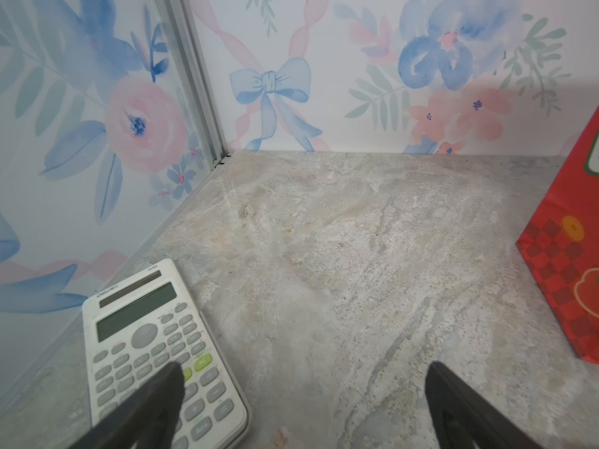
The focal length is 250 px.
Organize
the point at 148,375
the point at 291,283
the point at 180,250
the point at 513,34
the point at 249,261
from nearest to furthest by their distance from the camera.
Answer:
the point at 148,375 → the point at 291,283 → the point at 249,261 → the point at 180,250 → the point at 513,34

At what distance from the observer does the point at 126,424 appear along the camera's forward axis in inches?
2.60

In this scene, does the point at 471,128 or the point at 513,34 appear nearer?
the point at 513,34

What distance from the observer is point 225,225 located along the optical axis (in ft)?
1.016

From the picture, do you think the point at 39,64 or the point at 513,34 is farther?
the point at 513,34

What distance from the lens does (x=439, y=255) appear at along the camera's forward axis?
243 millimetres

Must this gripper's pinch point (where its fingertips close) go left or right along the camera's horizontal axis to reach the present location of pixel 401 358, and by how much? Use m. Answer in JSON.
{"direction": "right", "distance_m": 0.071}

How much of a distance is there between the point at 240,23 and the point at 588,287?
49.3 centimetres

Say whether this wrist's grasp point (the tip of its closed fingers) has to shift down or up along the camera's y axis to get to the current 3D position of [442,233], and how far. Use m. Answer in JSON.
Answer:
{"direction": "up", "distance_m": 0.044}

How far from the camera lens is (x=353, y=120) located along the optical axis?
43.4cm

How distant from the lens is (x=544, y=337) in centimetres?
17.7

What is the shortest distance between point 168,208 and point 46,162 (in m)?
0.169

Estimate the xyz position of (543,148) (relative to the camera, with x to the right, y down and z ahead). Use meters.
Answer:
(0.388, -0.112, 0.390)

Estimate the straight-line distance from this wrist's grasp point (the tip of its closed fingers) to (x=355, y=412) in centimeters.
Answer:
9.1

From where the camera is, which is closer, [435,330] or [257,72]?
[435,330]

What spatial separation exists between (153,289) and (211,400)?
0.377ft

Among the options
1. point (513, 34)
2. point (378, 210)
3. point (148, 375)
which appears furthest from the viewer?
point (513, 34)

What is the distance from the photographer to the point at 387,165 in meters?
0.382

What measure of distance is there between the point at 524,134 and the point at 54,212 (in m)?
0.628

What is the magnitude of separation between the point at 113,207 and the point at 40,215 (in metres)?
0.075

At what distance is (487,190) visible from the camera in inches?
12.35

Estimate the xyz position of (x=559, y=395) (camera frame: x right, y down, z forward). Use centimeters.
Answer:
(16.4, 10.1, 15.1)

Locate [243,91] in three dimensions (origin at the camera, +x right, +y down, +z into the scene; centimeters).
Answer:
(-9.9, -21.8, 45.2)

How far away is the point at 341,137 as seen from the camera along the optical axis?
45.4cm

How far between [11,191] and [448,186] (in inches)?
18.32

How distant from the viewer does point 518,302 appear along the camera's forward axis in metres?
0.199

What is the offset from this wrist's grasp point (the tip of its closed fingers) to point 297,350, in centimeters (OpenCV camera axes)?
(-0.4, 3.6, 9.5)
